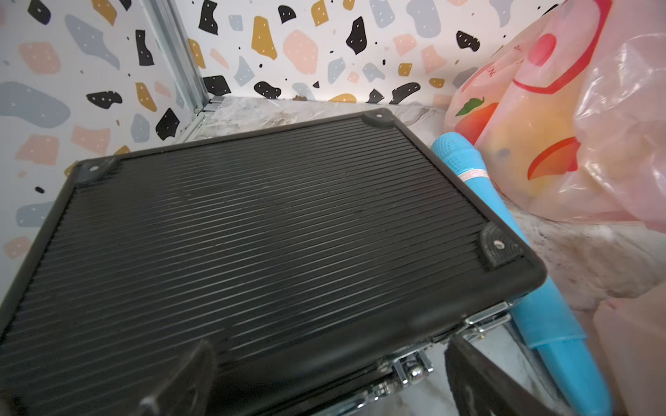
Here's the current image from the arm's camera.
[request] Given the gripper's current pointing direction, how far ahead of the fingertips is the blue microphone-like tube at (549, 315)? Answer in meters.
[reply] ~0.044 meters
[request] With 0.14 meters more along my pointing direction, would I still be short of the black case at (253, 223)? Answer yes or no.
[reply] No
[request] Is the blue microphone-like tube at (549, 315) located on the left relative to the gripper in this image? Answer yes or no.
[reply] No
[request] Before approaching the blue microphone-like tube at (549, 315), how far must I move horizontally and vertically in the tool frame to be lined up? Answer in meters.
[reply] 0.141 meters right, then 0.032 meters down
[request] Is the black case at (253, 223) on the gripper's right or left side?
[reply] Left
